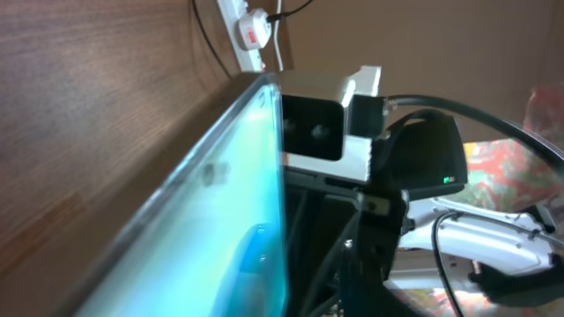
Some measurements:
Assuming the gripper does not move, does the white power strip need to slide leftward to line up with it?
No
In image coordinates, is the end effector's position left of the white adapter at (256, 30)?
No
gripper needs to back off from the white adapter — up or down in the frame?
down
